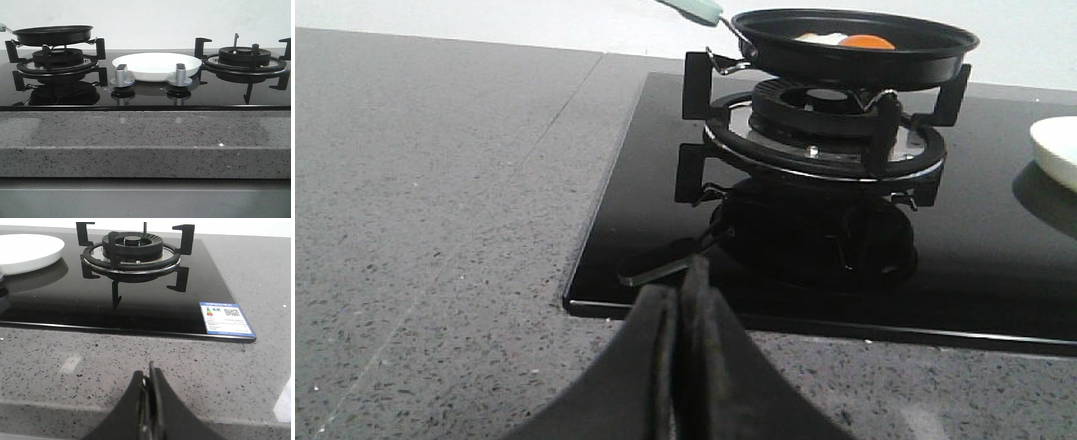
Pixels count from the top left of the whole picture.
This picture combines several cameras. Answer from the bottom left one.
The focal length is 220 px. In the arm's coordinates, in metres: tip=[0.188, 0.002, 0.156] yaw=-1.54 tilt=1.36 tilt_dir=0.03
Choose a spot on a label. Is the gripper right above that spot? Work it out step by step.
Label: at (225, 317)
Spot straight below the gripper: (149, 435)
Offset right in the image ≈ 0.085 m
Offset up in the image ≈ 0.132 m
Image right, in the arm's axes = (cos(yaw), sin(yaw)) = (cos(-1.54), sin(-1.54)) = (0.031, -1.000)
Image up, in the arm's axes = (-sin(yaw), cos(yaw)) = (1.000, 0.031)
Move = offset right · image right + offset up · image up = 0.085 · (0.031, -1.000) + 0.132 · (1.000, 0.031) = (0.135, -0.081) m
Target = tip + move = (0.188, 0.002) + (0.135, -0.081) = (0.323, -0.079) m
Distance to move = √(0.135² + (-0.081)²) = 0.157 m
Lined up (within 0.02 m)? 0.157 ≥ 0.02, so no
